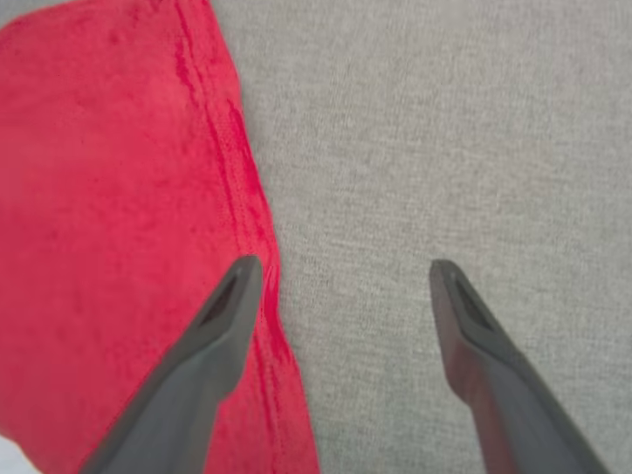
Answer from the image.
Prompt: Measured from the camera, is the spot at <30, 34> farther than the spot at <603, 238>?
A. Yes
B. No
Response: A

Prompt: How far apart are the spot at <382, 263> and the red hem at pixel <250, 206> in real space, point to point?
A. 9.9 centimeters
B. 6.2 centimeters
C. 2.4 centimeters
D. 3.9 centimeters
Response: B

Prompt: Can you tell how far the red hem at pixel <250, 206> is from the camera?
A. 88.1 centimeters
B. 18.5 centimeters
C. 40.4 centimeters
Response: B

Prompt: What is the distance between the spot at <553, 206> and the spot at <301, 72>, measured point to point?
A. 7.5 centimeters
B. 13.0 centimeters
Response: B

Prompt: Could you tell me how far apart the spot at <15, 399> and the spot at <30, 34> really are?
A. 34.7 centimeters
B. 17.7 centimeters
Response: B

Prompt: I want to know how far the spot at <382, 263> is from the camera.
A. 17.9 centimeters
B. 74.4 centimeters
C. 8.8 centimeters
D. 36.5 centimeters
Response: A

